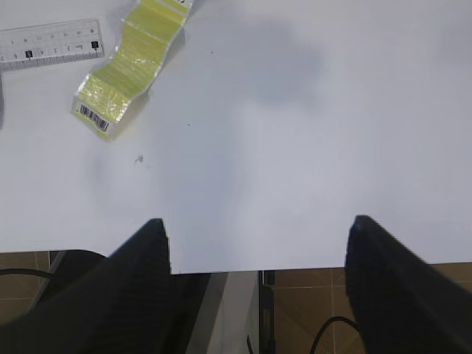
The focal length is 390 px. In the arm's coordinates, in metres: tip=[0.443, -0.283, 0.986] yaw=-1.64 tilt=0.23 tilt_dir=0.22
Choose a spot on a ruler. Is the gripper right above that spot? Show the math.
Ruler: at (47, 44)
Where the gripper would land: (267, 127)
Error right in the picture ≈ -0.172 m
Error up in the picture ≈ 0.063 m
Picture right, in the arm's axes = (cos(yaw), sin(yaw)) = (cos(-1.64), sin(-1.64)) = (-0.069, -0.998)
Picture up, in the arm's axes = (-sin(yaw), cos(yaw)) = (0.998, -0.069)
Move = error right * picture right + error up * picture up = -0.172 * (-0.069, -0.998) + 0.063 * (0.998, -0.069) = (0.075, 0.167) m
Target = tip + move = (0.443, -0.283) + (0.075, 0.167) = (0.518, -0.116) m
Distance to move = sqrt(0.075^2 + 0.167^2) = 0.183 m
Lined up (within 0.02 m)? 0.183 >= 0.02, so no
